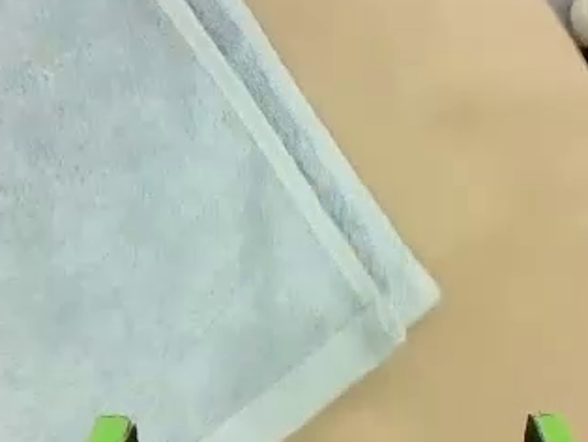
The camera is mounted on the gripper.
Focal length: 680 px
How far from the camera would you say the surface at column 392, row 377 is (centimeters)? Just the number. 25.6
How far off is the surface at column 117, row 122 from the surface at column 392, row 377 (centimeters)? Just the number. 14.1
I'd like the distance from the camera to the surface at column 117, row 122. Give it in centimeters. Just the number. 23.6
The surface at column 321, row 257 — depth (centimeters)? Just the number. 25.0
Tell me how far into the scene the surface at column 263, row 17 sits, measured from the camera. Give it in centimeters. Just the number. 24.4
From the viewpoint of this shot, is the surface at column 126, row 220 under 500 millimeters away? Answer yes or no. Yes.
